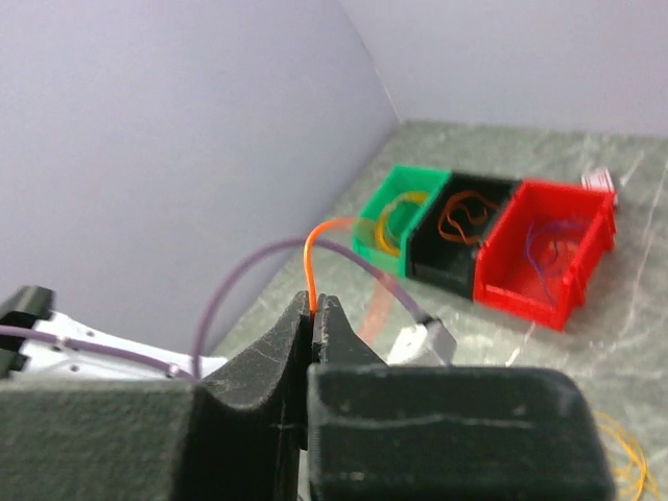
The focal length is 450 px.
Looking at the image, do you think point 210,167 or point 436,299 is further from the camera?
point 210,167

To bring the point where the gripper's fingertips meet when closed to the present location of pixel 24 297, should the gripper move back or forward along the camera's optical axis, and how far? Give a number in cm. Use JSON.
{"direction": "forward", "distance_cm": 23.8}

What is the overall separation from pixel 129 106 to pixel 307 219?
0.406 meters

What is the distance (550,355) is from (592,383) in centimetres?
5.5

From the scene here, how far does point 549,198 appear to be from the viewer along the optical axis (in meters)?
0.611

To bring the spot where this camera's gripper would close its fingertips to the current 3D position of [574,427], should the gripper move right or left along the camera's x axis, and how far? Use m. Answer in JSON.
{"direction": "right", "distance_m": 0.022}

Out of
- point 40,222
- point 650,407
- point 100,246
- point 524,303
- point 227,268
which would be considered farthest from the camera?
point 227,268

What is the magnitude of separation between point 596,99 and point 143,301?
80.9 cm

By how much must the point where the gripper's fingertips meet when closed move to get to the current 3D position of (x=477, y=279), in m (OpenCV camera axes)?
(0.194, 0.020, 0.445)

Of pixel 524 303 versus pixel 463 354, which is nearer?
pixel 524 303

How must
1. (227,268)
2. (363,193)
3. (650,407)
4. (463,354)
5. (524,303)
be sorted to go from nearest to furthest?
(650,407) → (524,303) → (463,354) → (227,268) → (363,193)

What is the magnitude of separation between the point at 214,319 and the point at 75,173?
0.363m

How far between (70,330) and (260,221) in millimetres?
531

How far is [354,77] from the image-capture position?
953 mm

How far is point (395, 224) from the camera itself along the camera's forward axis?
79.8 cm

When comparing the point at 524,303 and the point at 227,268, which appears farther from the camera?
the point at 227,268

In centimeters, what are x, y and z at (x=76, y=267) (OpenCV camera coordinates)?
(-41.0, 2.7, 71.8)

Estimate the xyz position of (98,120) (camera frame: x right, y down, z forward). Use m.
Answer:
(-0.357, -0.197, 0.683)

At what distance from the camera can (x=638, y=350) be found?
496 millimetres

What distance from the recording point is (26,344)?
0.370 m

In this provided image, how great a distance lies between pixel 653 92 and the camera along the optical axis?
0.610 metres

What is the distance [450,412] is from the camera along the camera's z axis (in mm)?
32

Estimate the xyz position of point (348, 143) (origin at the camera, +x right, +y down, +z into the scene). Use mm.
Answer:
(31, -233, 986)

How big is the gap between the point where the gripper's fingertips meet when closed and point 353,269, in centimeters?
67.0

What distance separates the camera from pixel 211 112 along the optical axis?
0.787 meters

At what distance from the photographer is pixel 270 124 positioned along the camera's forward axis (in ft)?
2.823

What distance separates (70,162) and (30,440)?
75.9 centimetres
